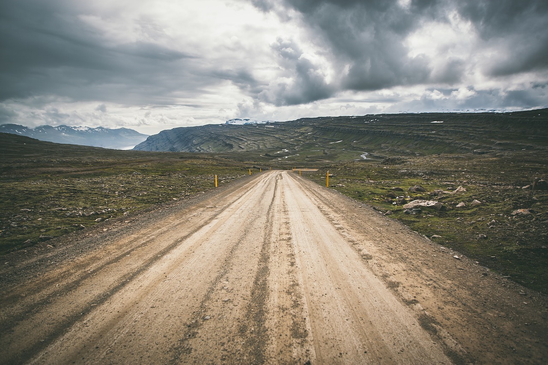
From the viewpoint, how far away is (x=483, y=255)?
7.21 metres

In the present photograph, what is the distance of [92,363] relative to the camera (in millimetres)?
3416

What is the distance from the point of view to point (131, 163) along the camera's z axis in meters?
58.1

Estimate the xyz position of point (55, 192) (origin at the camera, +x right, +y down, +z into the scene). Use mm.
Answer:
(-15722, 738, 15562)

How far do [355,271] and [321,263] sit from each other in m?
0.96

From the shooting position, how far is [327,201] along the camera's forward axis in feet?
51.3

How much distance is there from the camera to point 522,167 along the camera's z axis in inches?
1837

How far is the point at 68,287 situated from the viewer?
5.27 metres

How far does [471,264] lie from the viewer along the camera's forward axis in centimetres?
670

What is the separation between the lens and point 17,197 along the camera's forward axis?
13.7m

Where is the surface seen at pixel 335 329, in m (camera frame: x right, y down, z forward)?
(1.19, 2.81, 4.15)

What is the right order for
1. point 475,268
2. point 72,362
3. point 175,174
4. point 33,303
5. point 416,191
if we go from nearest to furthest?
point 72,362 → point 33,303 → point 475,268 → point 416,191 → point 175,174

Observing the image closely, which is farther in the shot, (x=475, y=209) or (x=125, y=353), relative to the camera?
(x=475, y=209)

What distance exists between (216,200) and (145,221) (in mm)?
6011

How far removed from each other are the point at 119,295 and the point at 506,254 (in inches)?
443

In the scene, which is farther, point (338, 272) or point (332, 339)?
point (338, 272)

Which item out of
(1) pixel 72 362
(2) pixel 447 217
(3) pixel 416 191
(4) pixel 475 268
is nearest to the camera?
(1) pixel 72 362

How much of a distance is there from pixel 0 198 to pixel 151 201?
28.3 feet

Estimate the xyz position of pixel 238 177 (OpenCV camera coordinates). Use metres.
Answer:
(-6.14, -0.88, 37.22)

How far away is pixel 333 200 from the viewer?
637 inches

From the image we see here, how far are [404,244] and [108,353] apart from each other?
8.82 m

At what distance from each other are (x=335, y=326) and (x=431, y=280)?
340 cm

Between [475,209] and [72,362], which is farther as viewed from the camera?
[475,209]
